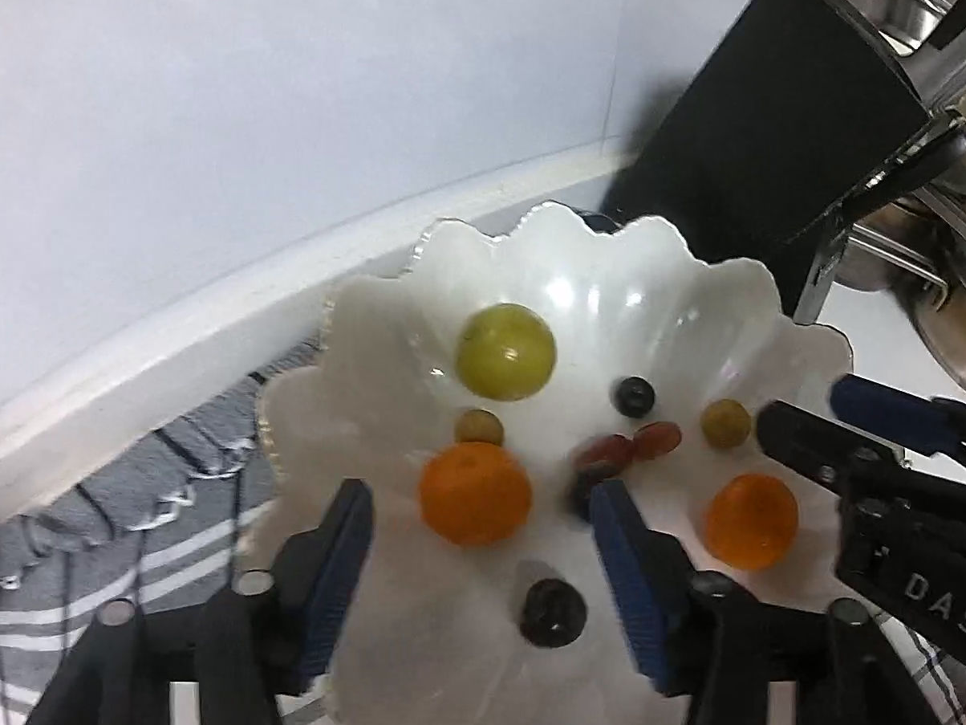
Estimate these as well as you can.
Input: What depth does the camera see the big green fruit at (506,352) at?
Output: 22.7 centimeters.
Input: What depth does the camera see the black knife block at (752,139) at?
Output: 21.8 centimeters.
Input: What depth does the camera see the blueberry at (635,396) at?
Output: 24.7 centimeters.
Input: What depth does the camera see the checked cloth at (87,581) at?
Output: 17.9 centimeters.
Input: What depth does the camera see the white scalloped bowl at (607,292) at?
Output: 26.9 centimeters.
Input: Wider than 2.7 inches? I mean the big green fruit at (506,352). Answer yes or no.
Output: No
